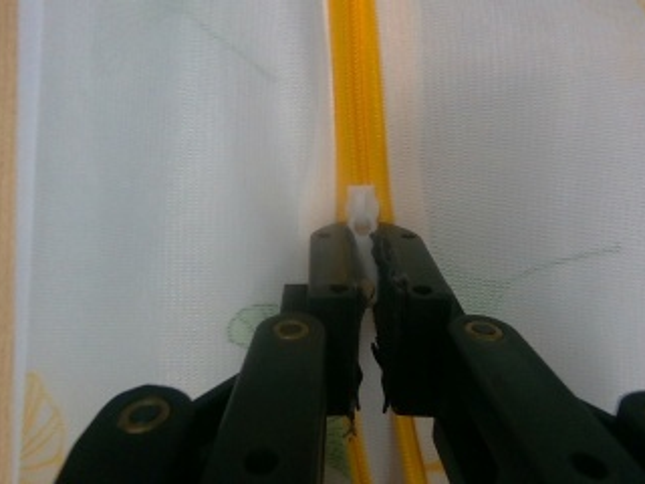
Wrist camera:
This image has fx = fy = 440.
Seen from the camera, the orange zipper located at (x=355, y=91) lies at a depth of 0.107 m.
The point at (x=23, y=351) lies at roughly 0.106 m from the camera.
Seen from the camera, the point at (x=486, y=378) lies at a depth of 0.060 m.
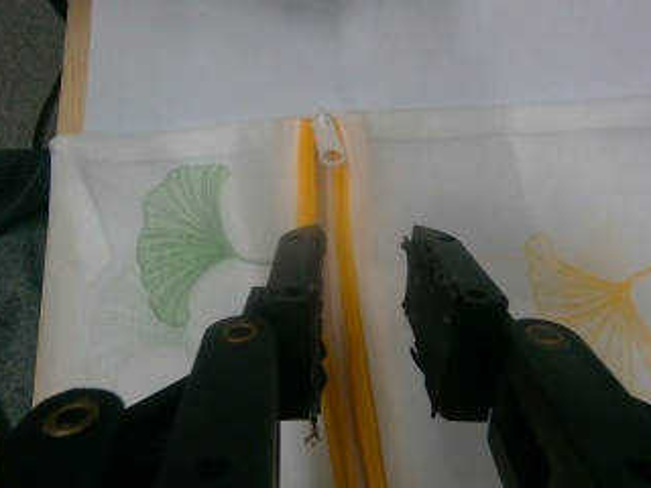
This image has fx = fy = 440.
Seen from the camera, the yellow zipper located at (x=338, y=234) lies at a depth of 0.150 m.
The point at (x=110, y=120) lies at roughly 0.163 m from the camera.
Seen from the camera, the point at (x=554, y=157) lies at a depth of 0.163 m.
